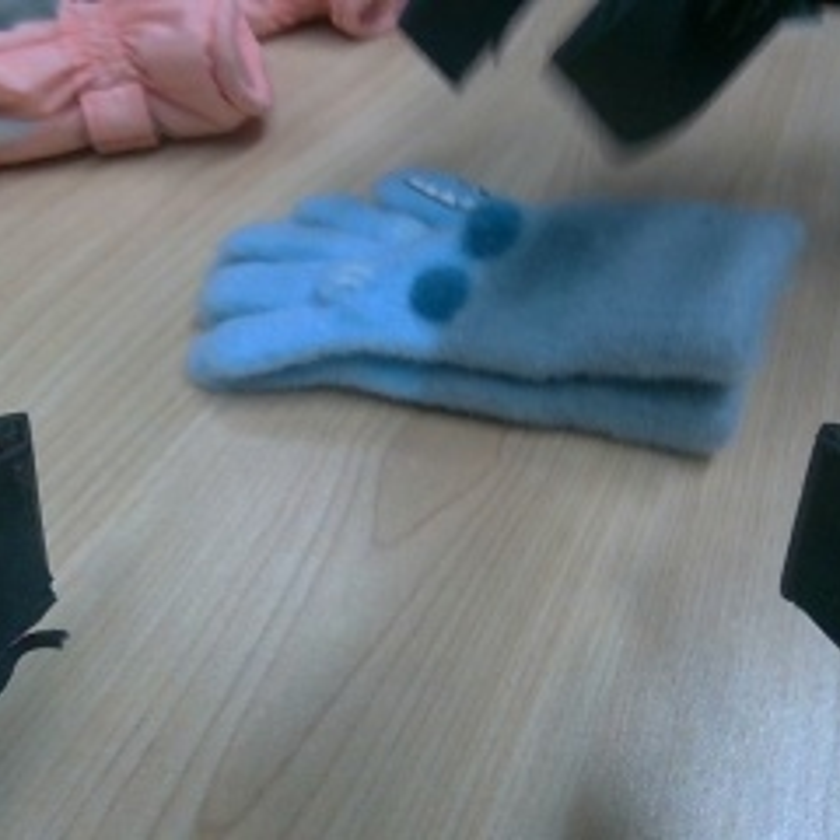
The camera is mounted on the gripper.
Ranking the pink glove at [148, 61] and the blue glove at [572, 316] by distance from the camera, which comes out farther? -> the pink glove
Before the grasp: does the blue glove at [572, 316] fit within a 0.1 meters grip aperture? (Y/N) -> Y
Let me know the length of the blue glove at [572, 316]. In m, please. -> 0.128 meters
Work out how far the pink glove at [148, 61] is from the blue glove at [572, 316]. In m, please. -> 0.174 meters
